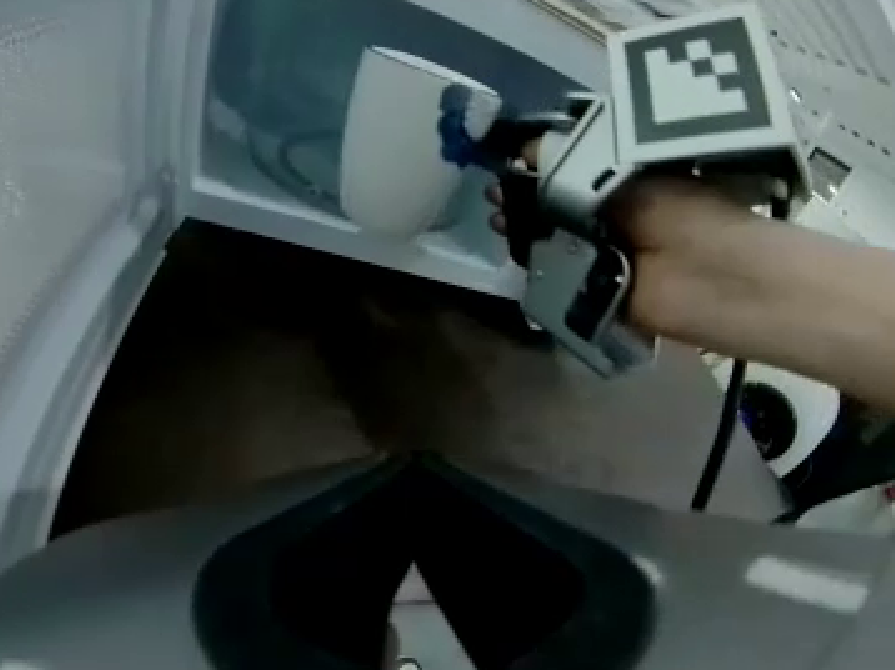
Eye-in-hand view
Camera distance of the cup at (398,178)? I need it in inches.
About 8.2in.
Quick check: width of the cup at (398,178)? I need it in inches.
2.8in wide.
